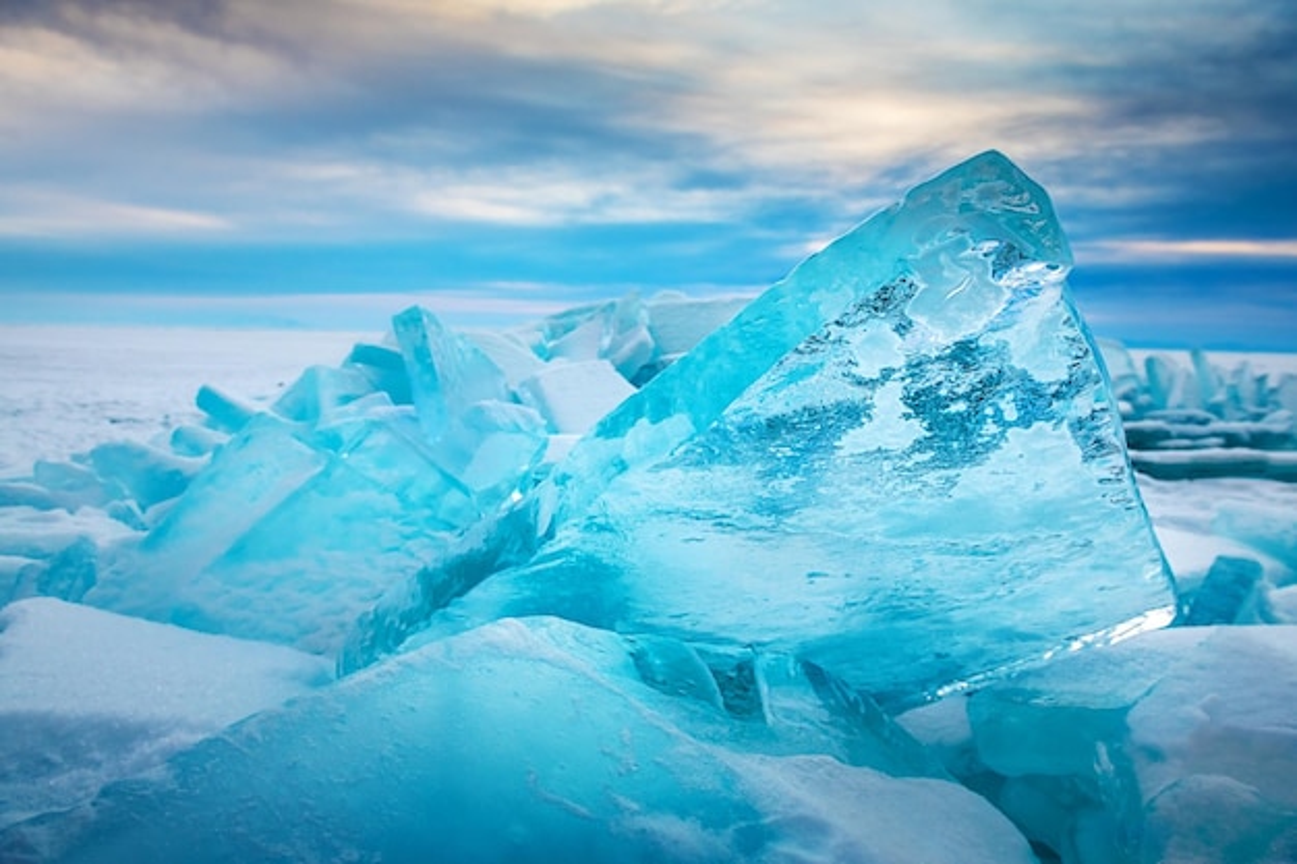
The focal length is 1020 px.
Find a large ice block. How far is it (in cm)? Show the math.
Pixel: (867, 465)
Endpoints: (363, 639), (1103, 384)
Span in pixels = √((1103 − 363)² + (639 − 384)²) = 783 px
True span ≈ 130.0 cm
Distance = focal length × true span ÷ span in pixels = 1020 × 130.0 ÷ 783 = 169.3 cm
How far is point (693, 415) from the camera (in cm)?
167.6
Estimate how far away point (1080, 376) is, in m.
1.618
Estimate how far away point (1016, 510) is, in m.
1.722
